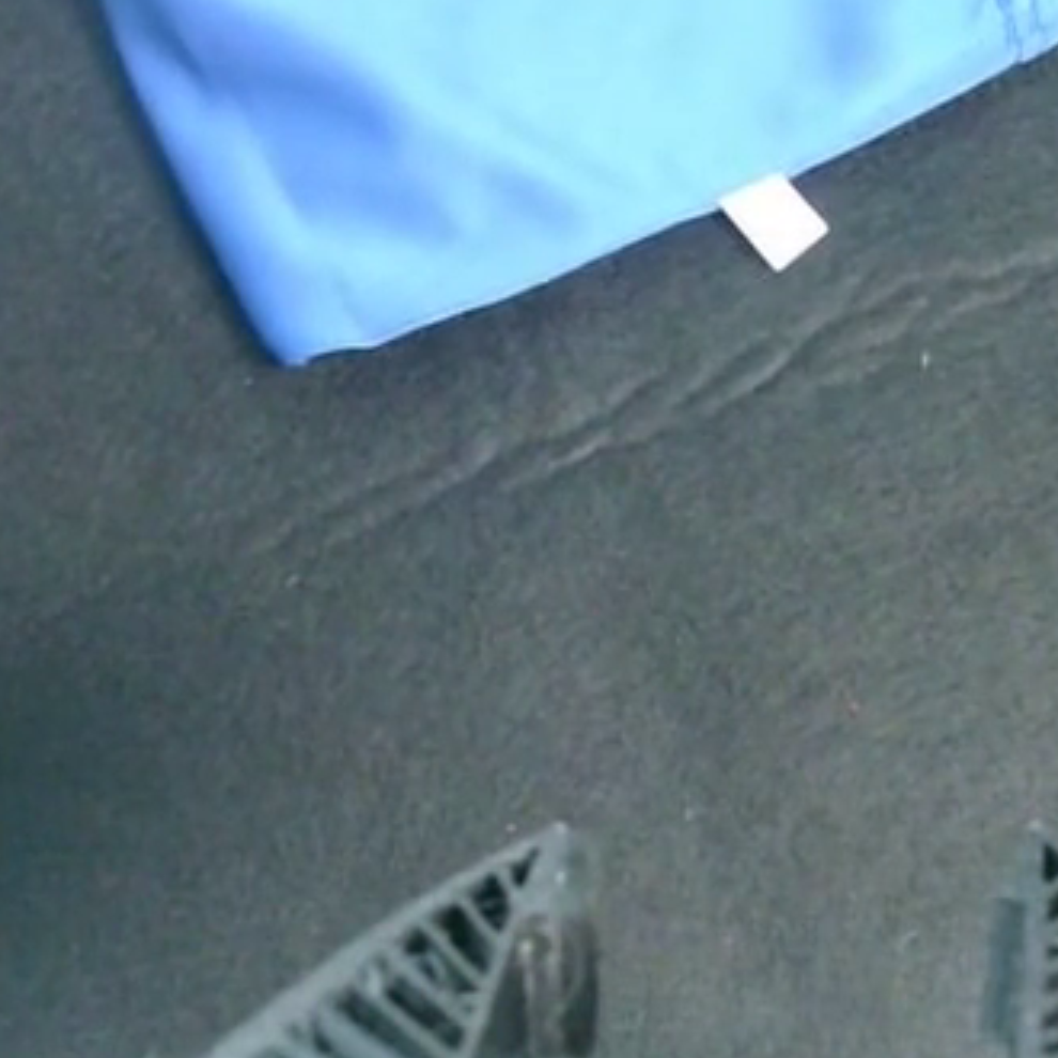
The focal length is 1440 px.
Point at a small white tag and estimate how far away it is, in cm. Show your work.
Position in the image: (767, 209)
Edge pixels: (748, 186), (804, 252)
Apparent size = sqrt((804 - 748)^2 + (252 - 186)^2) = 87 px
Real size: about 1.7 cm
Distance from the camera = focal length * real size / apparent size = 1440 * 1.7 / 87 = 28.1 cm
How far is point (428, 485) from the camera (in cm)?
28.4
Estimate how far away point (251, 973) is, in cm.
26.8
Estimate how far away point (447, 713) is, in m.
0.277
